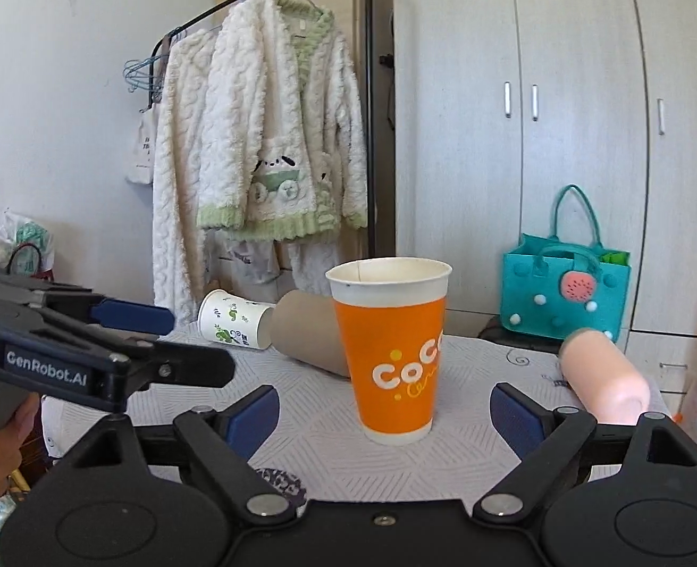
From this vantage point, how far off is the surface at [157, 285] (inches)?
39.6 in

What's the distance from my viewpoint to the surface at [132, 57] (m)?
1.211 m

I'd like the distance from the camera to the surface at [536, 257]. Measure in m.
0.781 m

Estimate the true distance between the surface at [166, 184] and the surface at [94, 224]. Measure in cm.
56.7 cm

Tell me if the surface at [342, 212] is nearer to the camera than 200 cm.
yes

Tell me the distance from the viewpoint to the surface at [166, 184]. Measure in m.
0.955 m

